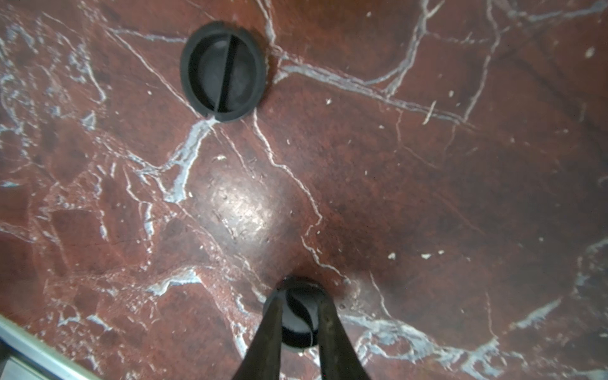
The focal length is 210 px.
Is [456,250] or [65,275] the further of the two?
[65,275]

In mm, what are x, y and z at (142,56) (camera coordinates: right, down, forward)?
(-69, -54, 95)

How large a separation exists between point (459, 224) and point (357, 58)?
81 millimetres

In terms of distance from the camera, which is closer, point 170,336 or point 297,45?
point 297,45

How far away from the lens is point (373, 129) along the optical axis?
0.092 metres

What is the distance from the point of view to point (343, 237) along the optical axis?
0.101 m

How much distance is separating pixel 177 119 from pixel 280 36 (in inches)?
2.25

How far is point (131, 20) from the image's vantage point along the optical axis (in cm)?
9.2

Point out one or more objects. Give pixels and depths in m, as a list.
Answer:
- black plug [298, 317]: 0.104 m
- desk [427, 164]: 0.092 m

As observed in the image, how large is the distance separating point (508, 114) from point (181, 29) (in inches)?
5.48

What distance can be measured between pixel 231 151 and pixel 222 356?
10.6 cm

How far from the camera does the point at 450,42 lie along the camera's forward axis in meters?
0.083

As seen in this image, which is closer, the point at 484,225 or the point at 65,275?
the point at 484,225

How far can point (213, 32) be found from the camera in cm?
8.5

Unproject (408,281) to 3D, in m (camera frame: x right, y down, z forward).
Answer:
(0.052, 0.042, 0.102)

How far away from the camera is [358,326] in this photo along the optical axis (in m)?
0.109

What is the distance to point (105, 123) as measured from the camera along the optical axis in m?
0.101

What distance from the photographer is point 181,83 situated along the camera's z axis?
8.8 cm
